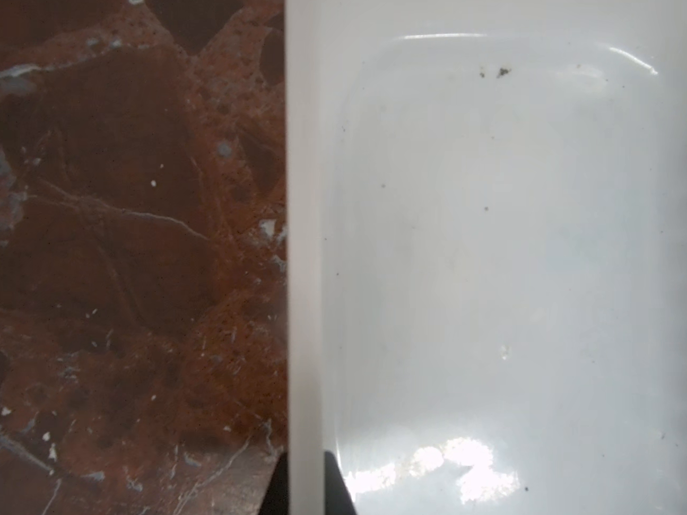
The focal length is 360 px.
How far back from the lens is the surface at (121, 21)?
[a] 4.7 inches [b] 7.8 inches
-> [a]
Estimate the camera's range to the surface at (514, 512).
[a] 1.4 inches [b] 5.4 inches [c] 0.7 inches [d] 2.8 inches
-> [b]
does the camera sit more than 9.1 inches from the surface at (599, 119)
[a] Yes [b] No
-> [b]
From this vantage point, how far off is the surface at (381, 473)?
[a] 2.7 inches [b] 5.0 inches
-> [b]
